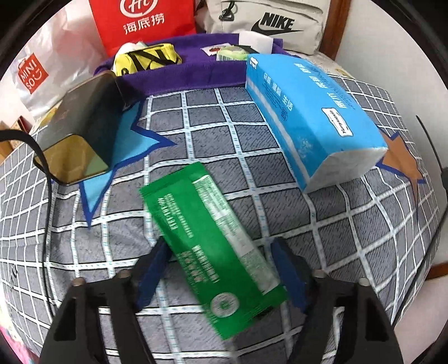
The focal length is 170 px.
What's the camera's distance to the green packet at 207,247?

112mm.

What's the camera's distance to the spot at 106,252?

111mm.

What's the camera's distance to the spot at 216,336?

91mm.

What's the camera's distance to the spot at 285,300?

98mm.

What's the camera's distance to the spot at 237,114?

173mm.

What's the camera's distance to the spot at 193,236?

115mm.

